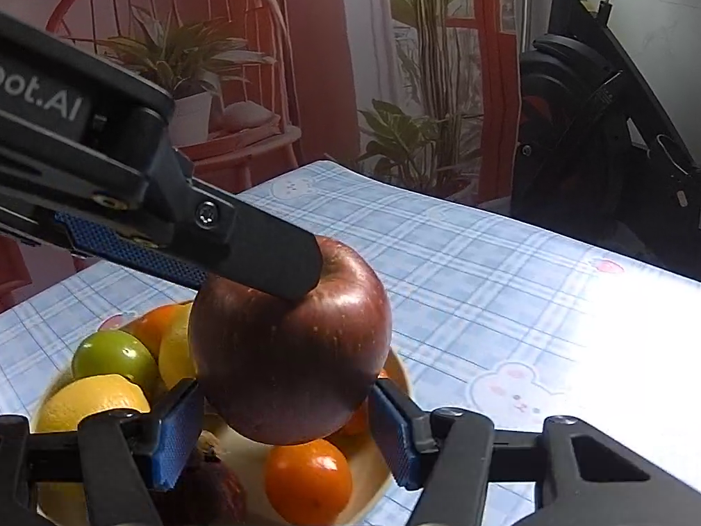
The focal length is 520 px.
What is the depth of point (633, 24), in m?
0.950
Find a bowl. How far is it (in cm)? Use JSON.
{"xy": [60, 499], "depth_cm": 17.9}
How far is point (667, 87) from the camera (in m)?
0.924
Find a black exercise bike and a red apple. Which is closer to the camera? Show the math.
Black exercise bike: pixel (592, 185), depth ≈ 96.6 cm
Red apple: pixel (287, 373), depth ≈ 11.9 cm
Comparison: 11.9 < 96.6
Answer: red apple
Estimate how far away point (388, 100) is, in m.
0.915
